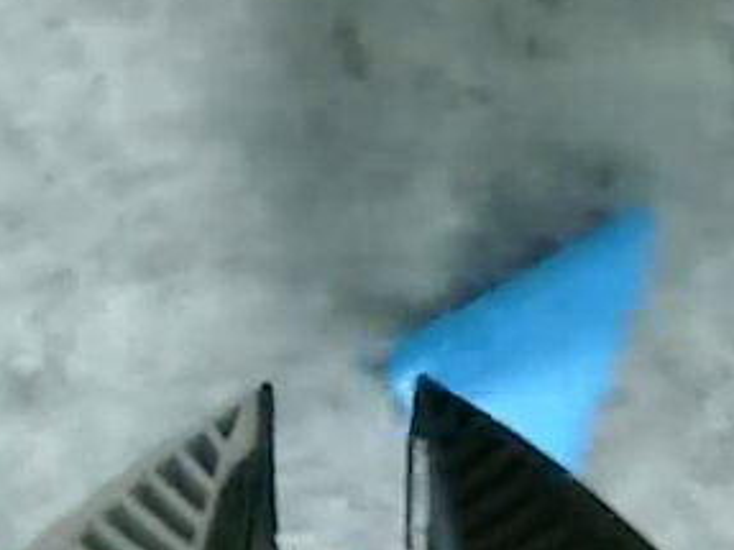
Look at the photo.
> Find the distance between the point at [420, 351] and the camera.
14.2 centimetres
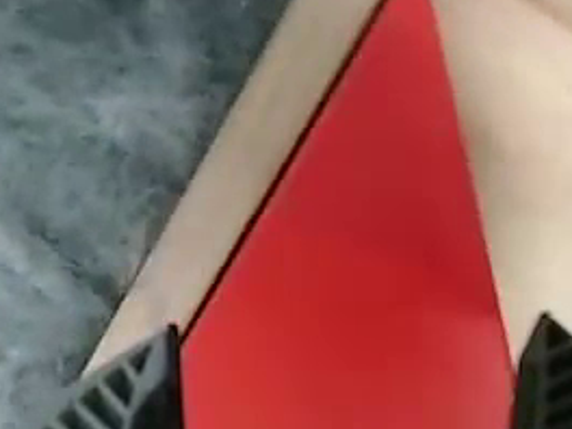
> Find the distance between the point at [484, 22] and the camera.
14.5 centimetres
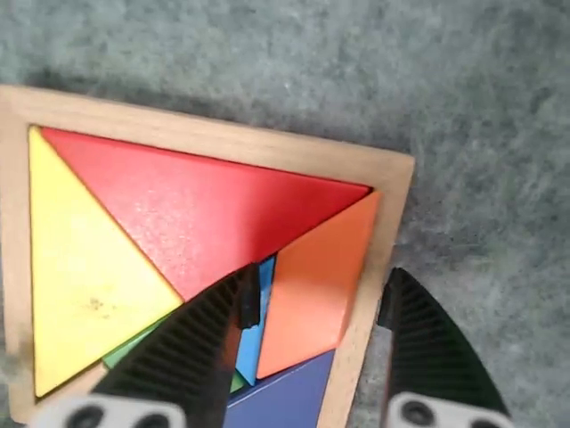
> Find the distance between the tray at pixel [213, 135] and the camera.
11.7 centimetres
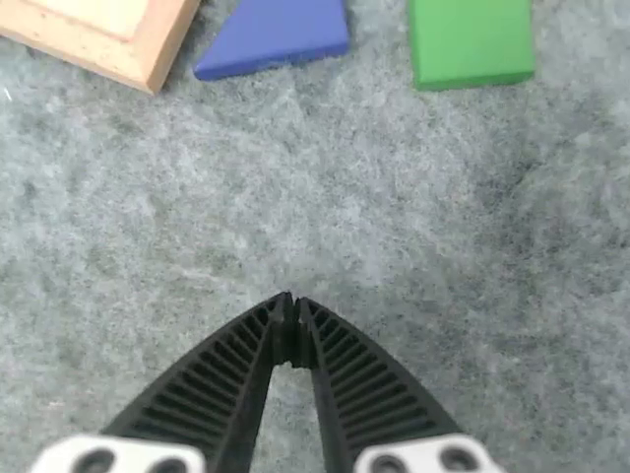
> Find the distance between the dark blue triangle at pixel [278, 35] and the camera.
13.6 centimetres
